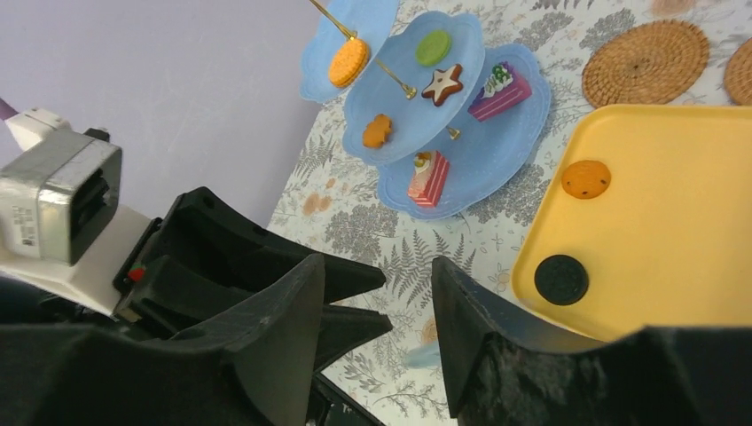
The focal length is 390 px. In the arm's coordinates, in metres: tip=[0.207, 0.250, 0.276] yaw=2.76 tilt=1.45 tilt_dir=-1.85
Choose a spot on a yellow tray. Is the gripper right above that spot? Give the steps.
Yellow tray: pixel (656, 237)
Going straight down, the gripper lands at: (587, 360)
Error right in the picture: about 0.079 m
Error up in the picture: about 0.089 m
Picture right, in the arm's axes = (cos(yaw), sin(yaw)) = (cos(2.76), sin(2.76)) = (-0.928, 0.372)
Picture up, in the arm's axes = (-sin(yaw), cos(yaw)) = (-0.372, -0.928)
Move = error right * picture right + error up * picture up = 0.079 * (-0.928, 0.372) + 0.089 * (-0.372, -0.928) = (-0.106, -0.053) m
Goal = tip + move = (0.207, 0.250) + (-0.106, -0.053) = (0.101, 0.197) m
Distance to move = sqrt((-0.106)^2 + (-0.053)^2) = 0.119 m
Lined up (within 0.02 m)? 0.119 >= 0.02, so no
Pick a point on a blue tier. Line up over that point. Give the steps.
Blue tier: pixel (487, 155)
Going straight down, the gripper lands at: (587, 360)
Error right in the picture: about -0.052 m
Error up in the picture: about 0.245 m
Picture right, in the arm's axes = (cos(yaw), sin(yaw)) = (cos(2.76), sin(2.76)) = (-0.928, 0.372)
Picture up, in the arm's axes = (-sin(yaw), cos(yaw)) = (-0.372, -0.928)
Move = error right * picture right + error up * picture up = -0.052 * (-0.928, 0.372) + 0.245 * (-0.372, -0.928) = (-0.043, -0.247) m
Goal = tip + move = (0.207, 0.250) + (-0.043, -0.247) = (0.164, 0.003) m
Distance to move = sqrt((-0.043)^2 + (-0.247)^2) = 0.251 m
Lined up before moving (within 0.02 m)? 0.251 >= 0.02, so no
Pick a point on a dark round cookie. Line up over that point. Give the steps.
Dark round cookie: pixel (560, 272)
Going straight down, the gripper lands at: (587, 360)
Error right in the picture: about -0.001 m
Error up in the picture: about 0.075 m
Picture right, in the arm's axes = (cos(yaw), sin(yaw)) = (cos(2.76), sin(2.76)) = (-0.928, 0.372)
Picture up, in the arm's axes = (-sin(yaw), cos(yaw)) = (-0.372, -0.928)
Move = error right * picture right + error up * picture up = -0.001 * (-0.928, 0.372) + 0.075 * (-0.372, -0.928) = (-0.027, -0.070) m
Goal = tip + move = (0.207, 0.250) + (-0.027, -0.070) = (0.180, 0.180) m
Distance to move = sqrt((-0.027)^2 + (-0.070)^2) = 0.075 m
Lined up before moving (within 0.02 m)? 0.075 >= 0.02, so no
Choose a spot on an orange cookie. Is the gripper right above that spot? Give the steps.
Orange cookie: pixel (586, 177)
Going straight down, the gripper lands at: (587, 360)
Error right in the picture: about 0.044 m
Error up in the picture: about 0.164 m
Picture right, in the arm's axes = (cos(yaw), sin(yaw)) = (cos(2.76), sin(2.76)) = (-0.928, 0.372)
Picture up, in the arm's axes = (-sin(yaw), cos(yaw)) = (-0.372, -0.928)
Move = error right * picture right + error up * picture up = 0.044 * (-0.928, 0.372) + 0.164 * (-0.372, -0.928) = (-0.102, -0.136) m
Goal = tip + move = (0.207, 0.250) + (-0.102, -0.136) = (0.105, 0.114) m
Distance to move = sqrt((-0.102)^2 + (-0.136)^2) = 0.170 m
Lined up (within 0.02 m)? 0.170 >= 0.02, so no
